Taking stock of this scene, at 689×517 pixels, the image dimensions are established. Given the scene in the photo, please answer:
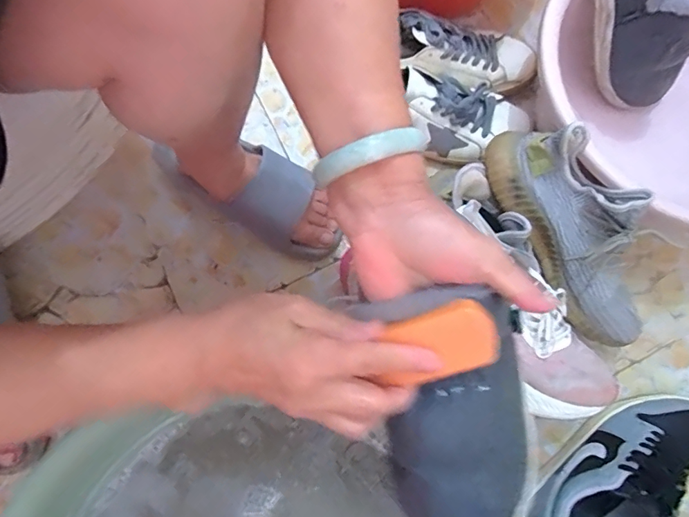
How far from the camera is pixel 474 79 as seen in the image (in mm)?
609

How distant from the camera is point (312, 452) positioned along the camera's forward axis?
45.1cm

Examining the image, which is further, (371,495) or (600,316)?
(600,316)

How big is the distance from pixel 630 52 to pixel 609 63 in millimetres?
31

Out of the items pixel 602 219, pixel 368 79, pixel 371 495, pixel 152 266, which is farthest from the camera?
pixel 152 266

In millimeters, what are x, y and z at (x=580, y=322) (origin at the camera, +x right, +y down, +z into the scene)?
(284, 77, 518)

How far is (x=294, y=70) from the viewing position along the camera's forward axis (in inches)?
11.07

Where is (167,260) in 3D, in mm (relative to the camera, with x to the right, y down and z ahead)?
(-239, 4, 607)

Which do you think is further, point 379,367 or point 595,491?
point 595,491

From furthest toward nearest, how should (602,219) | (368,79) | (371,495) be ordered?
(602,219)
(371,495)
(368,79)

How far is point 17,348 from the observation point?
25.4 centimetres

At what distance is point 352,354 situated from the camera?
0.875 ft

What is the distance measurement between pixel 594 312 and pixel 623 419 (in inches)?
5.47

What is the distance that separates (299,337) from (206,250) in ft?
1.245

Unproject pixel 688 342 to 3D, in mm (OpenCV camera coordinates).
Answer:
(458, 112, 567)

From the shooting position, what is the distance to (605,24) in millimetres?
558

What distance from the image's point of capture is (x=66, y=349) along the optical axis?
260mm

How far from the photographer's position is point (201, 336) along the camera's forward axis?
0.275m

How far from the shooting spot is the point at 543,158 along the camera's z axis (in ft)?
1.605

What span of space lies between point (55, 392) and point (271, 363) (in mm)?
121

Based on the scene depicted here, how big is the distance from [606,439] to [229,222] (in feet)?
1.776

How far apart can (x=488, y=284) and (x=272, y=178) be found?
37.3cm

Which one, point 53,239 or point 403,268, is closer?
point 403,268
